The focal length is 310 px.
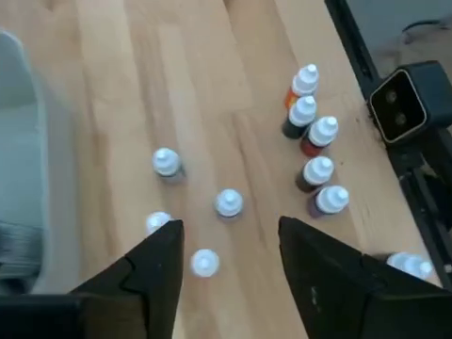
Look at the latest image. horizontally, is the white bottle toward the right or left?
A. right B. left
A.
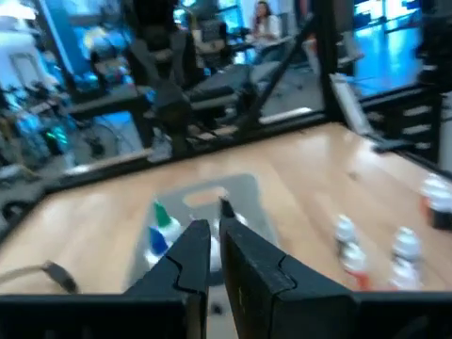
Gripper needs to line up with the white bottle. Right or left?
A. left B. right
B.
